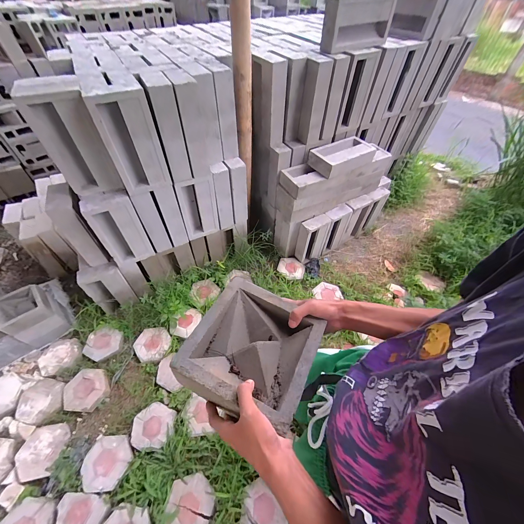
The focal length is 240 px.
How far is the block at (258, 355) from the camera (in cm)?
42.5
